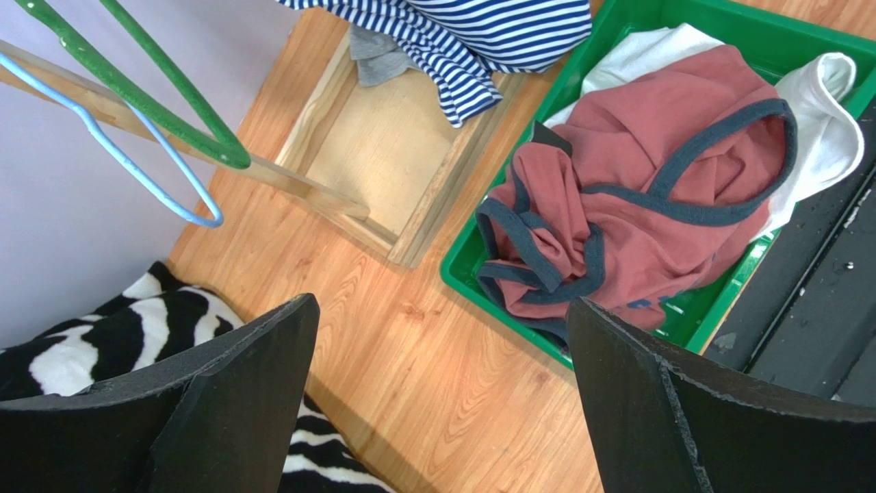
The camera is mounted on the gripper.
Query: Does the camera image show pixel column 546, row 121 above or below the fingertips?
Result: Above
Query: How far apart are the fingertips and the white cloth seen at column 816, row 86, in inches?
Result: 15.5 inches
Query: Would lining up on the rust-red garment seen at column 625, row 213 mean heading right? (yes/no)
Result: Yes
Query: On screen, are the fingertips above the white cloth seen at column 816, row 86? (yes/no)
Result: No
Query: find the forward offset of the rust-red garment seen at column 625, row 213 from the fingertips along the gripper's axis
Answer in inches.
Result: 7.0 inches
